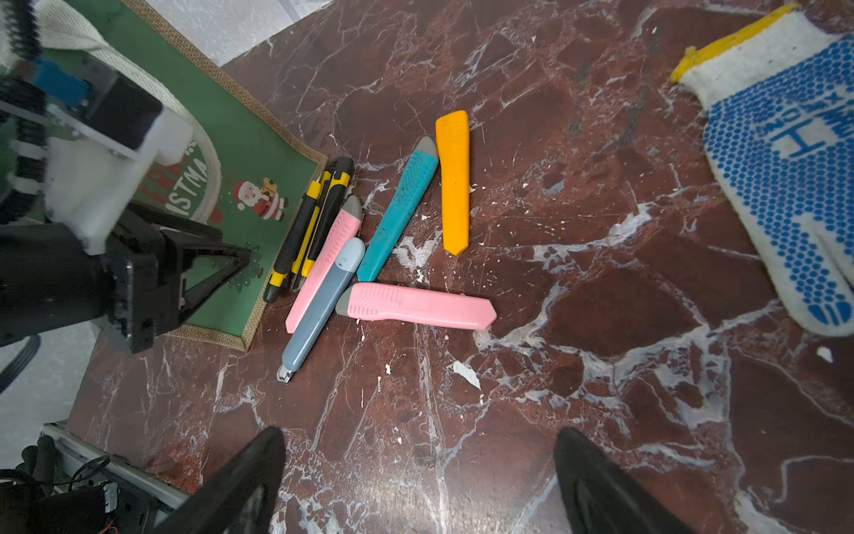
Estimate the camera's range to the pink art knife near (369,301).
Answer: 11.4 inches.
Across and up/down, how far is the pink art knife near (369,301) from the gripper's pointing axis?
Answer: Left 1.9 inches; down 2.7 inches.
